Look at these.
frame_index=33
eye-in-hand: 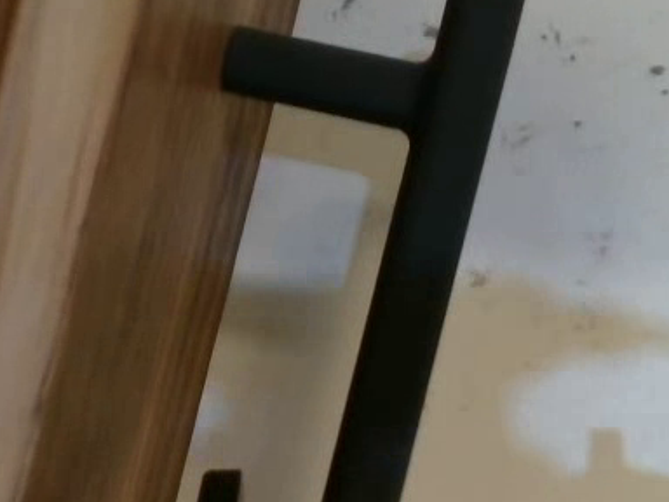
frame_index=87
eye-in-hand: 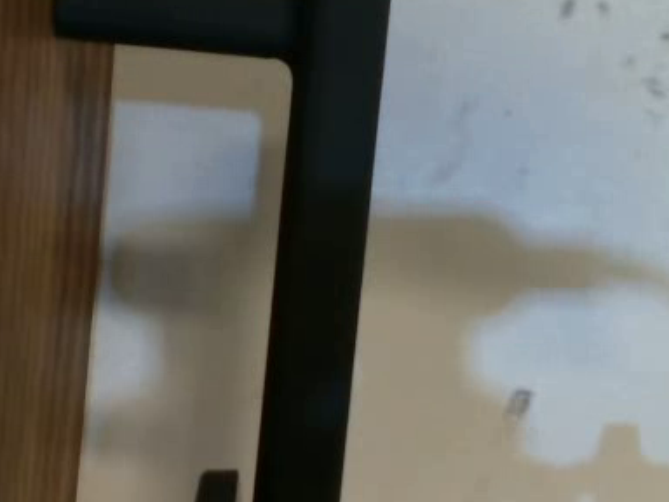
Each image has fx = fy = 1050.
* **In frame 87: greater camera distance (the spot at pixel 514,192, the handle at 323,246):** The spot at pixel 514,192
